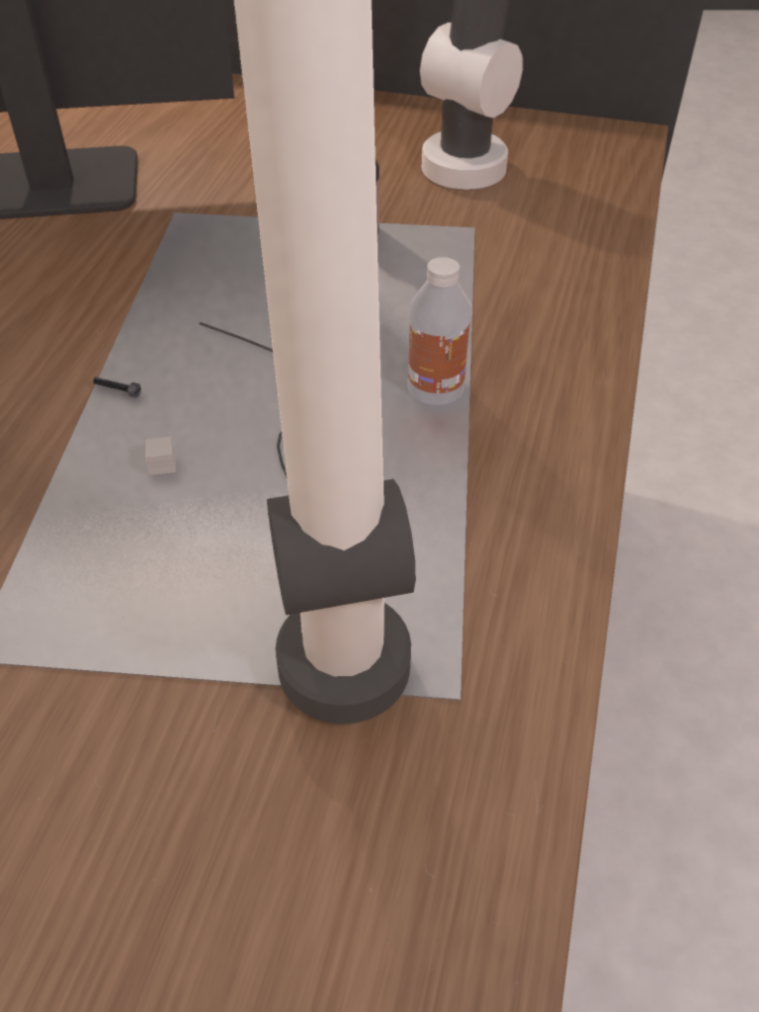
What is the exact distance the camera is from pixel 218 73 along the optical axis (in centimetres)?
118.7

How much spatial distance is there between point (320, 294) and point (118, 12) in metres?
0.856

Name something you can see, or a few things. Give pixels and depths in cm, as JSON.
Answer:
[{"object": "bolt", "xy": [129, 388], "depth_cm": 94.8}]

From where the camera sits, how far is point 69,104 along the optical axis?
1.187 m

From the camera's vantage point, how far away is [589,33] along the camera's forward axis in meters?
1.335

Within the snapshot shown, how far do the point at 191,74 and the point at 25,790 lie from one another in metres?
0.915

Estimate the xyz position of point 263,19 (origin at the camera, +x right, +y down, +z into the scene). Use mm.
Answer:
(-50, -209, 397)

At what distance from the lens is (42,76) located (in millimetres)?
1133

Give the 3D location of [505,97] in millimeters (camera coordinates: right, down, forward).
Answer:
(163, -530, 1200)

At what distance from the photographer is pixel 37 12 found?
3.625 feet

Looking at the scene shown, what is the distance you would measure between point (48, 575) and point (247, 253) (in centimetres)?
52.4

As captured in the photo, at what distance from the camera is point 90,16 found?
1117mm

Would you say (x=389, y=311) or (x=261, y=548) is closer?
(x=261, y=548)

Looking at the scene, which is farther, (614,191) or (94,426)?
(614,191)

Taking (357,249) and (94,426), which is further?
(94,426)

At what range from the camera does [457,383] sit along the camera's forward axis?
0.943 metres

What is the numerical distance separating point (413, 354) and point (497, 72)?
47.2cm

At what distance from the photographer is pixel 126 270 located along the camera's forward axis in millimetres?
1123
